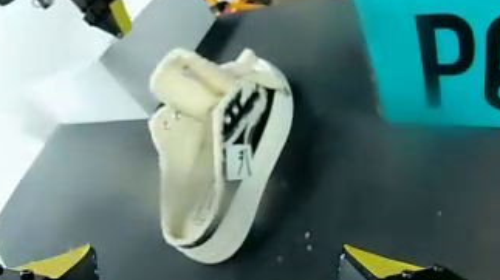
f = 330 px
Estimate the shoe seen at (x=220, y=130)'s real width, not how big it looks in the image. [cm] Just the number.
12.2

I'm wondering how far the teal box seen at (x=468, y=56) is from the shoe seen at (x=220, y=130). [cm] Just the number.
22.3

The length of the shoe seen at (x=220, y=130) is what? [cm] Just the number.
19.3

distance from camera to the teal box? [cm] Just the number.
19.8

